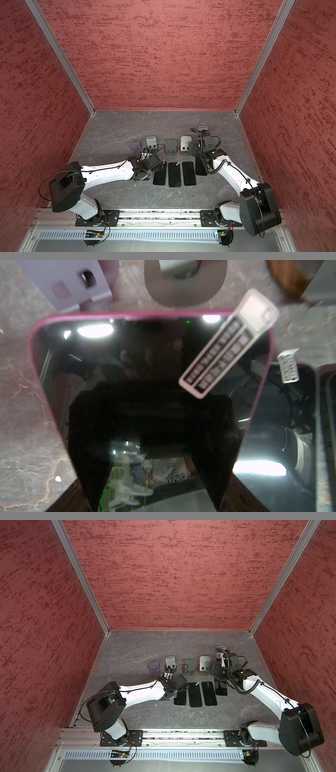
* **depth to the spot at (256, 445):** 0.14 m.
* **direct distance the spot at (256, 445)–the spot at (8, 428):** 0.27 m.
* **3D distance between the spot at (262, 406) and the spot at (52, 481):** 0.23 m.
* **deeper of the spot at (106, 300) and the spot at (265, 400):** The spot at (106, 300).
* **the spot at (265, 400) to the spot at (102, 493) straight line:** 0.14 m.
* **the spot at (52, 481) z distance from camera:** 0.15 m.
